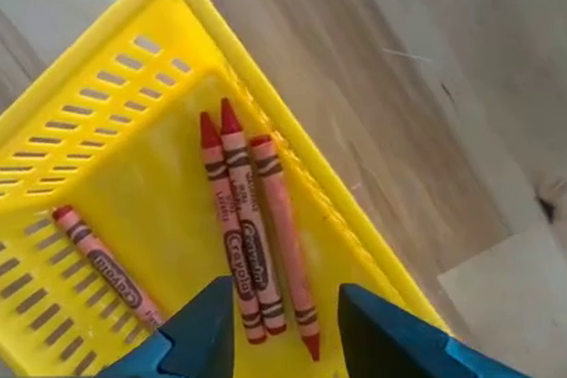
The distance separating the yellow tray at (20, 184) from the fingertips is 3.9 inches.
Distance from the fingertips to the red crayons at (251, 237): 2.2 inches.
